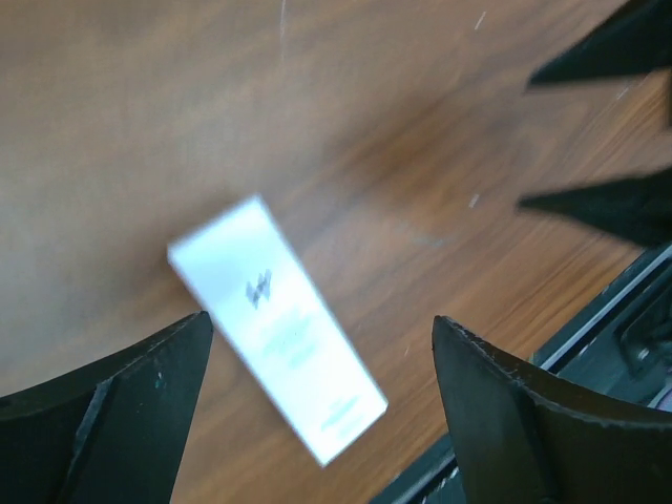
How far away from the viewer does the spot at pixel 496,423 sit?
The spot at pixel 496,423 appears at a camera distance of 8.9 cm.
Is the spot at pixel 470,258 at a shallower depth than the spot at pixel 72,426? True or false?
false
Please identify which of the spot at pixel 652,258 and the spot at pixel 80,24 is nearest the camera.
Of the spot at pixel 652,258 and the spot at pixel 80,24, the lower depth value goes to the spot at pixel 80,24.
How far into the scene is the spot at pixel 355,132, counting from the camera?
The spot at pixel 355,132 has a depth from the camera of 28.3 cm.
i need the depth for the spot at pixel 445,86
Looking through the camera, the spot at pixel 445,86 is about 31.0 cm away.
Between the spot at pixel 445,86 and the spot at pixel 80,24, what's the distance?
The actual distance between the spot at pixel 445,86 and the spot at pixel 80,24 is close to 23.7 cm.
